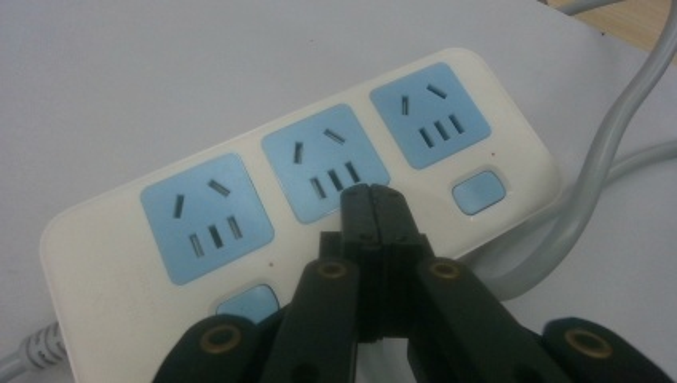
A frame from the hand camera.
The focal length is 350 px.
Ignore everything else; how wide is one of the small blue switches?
0.011 m

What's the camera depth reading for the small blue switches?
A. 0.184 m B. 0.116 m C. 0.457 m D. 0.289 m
B

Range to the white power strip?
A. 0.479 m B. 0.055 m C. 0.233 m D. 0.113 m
D

